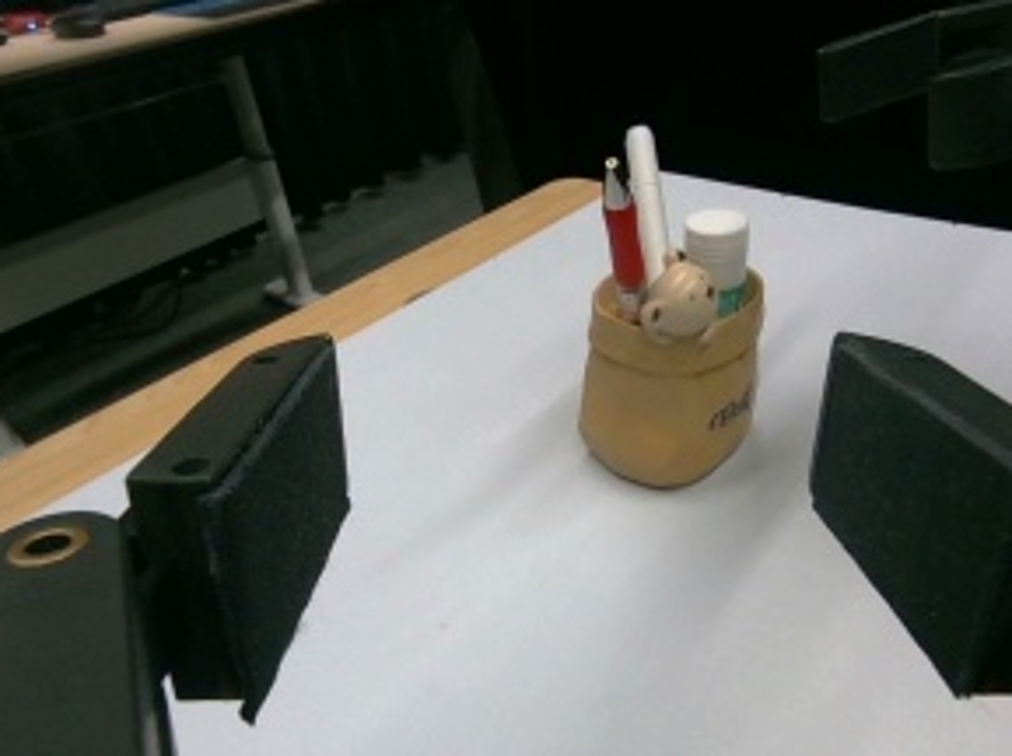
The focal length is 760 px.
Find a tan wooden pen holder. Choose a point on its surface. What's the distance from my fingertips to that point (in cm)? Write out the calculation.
Where the fingertips would meet: pixel (561, 388), depth ≈ 10.8 cm
Tan wooden pen holder: pixel (667, 393), depth ≈ 30.9 cm
Ahead = object depth - fingertip depth = 30.9 - 10.8 = 20.1 cm
Right of the fingertips ≈ 5.2 cm
Down from the fingertips ≈ -0.7 cm
Distance = √(ahead² + right² + down²) = √(20.1² + 5.2² + (-0.7)²) = 20.8 cm
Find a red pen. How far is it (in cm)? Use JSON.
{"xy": [618, 211], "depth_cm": 25.8}
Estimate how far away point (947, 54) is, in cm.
25.3
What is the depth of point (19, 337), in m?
1.937
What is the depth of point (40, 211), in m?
1.835
